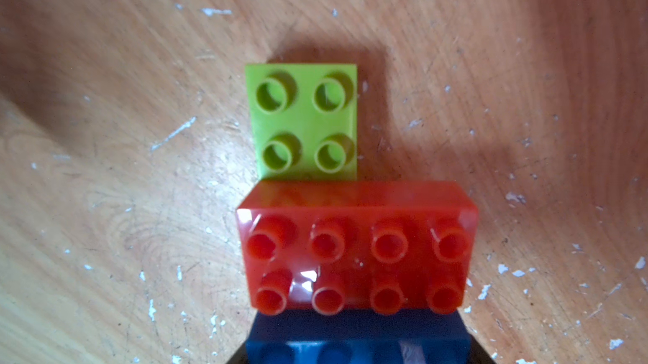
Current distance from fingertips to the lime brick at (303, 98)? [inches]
Estimated at 3.1 inches.

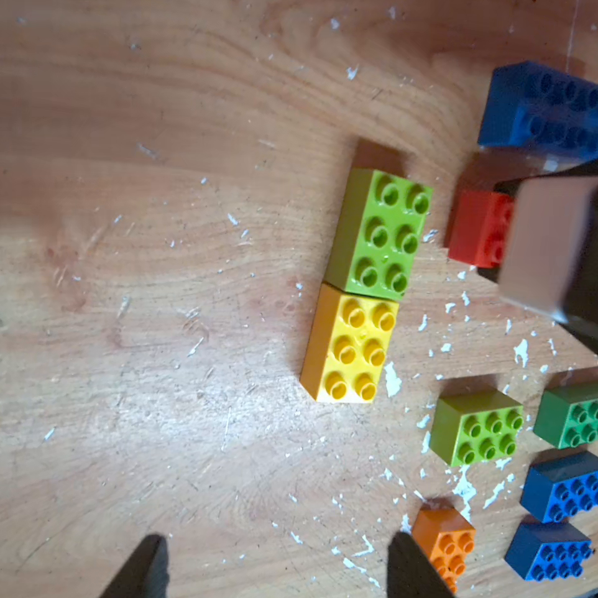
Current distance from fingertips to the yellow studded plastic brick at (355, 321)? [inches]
Estimated at 4.3 inches.

